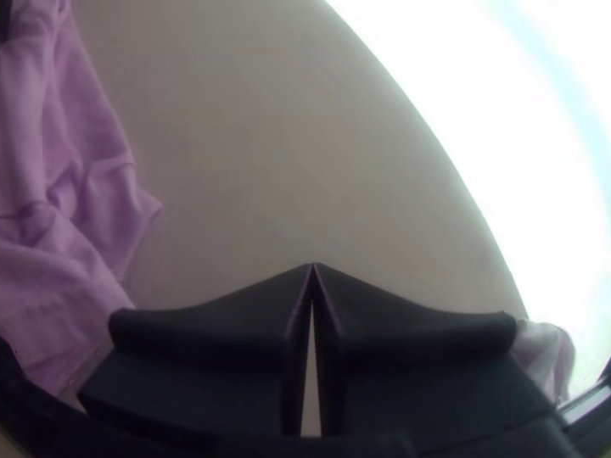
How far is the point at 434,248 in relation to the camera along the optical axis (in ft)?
0.773

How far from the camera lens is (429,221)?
0.792 feet

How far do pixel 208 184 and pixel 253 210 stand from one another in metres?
0.032

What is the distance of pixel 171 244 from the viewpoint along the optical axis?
153mm

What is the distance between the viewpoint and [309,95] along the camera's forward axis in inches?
8.89

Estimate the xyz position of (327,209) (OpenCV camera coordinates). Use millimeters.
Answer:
(16, -14, 202)

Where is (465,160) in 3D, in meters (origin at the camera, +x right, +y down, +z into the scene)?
(0.190, -0.077, 0.302)

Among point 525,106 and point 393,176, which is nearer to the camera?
point 393,176

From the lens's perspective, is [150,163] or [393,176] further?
[393,176]

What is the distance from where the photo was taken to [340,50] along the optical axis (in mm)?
264

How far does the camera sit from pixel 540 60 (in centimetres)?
25.0

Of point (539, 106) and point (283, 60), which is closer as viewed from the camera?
point (283, 60)

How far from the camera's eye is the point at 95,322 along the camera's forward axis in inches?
4.62

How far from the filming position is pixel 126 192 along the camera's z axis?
0.147 m

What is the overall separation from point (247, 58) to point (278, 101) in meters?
0.051

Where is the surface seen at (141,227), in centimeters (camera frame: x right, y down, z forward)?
(-9.3, 0.2, 14.7)

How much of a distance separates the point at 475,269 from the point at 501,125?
0.236 metres

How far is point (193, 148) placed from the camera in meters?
0.173

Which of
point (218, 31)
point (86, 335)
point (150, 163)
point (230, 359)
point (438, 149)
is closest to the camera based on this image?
point (230, 359)

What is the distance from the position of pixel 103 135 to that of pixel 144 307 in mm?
108

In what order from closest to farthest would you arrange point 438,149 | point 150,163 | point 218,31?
point 150,163 → point 218,31 → point 438,149

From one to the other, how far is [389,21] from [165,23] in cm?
32.5

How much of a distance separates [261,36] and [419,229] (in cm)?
22.5
